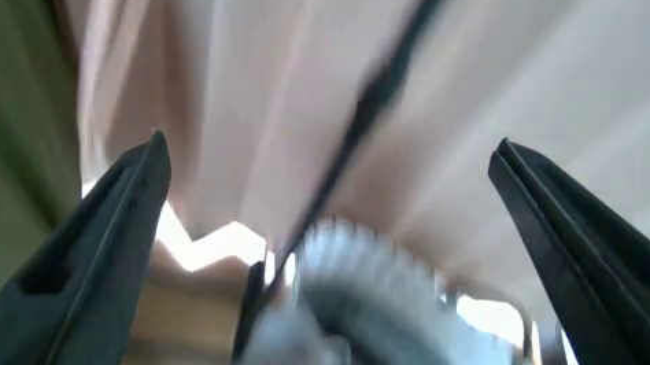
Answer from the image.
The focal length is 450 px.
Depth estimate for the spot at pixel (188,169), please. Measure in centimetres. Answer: The spot at pixel (188,169) sits about 90.6 centimetres away.
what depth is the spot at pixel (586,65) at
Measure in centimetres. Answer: Around 64.3 centimetres.
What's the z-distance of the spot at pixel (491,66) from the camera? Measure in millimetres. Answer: Estimated at 644 millimetres.
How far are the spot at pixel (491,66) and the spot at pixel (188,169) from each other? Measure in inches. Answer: Approximately 23.5 inches.
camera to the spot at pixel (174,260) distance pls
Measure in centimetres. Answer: Somewhere near 104.6 centimetres.
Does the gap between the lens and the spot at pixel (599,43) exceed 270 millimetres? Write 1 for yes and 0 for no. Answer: 1
